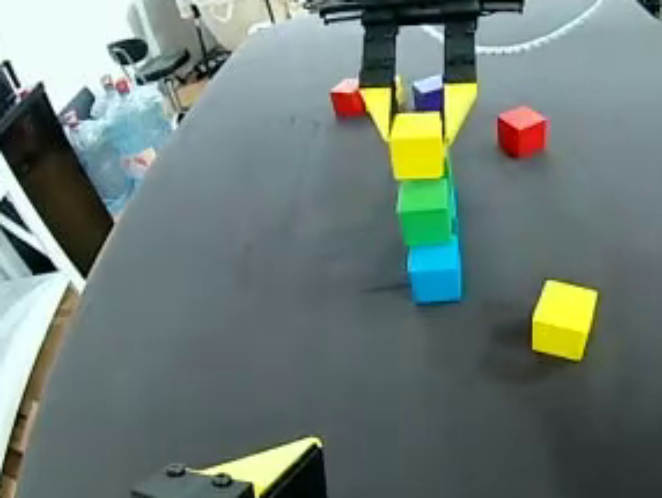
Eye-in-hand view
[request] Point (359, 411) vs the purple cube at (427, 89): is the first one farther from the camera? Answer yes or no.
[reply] no
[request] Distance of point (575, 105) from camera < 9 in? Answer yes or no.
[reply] no
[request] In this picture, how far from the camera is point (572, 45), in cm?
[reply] approximately 53.1 cm
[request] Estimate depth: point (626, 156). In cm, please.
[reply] approximately 35.7 cm
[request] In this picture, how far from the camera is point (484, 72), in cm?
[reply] approximately 51.8 cm
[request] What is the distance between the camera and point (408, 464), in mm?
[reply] approximately 237 mm
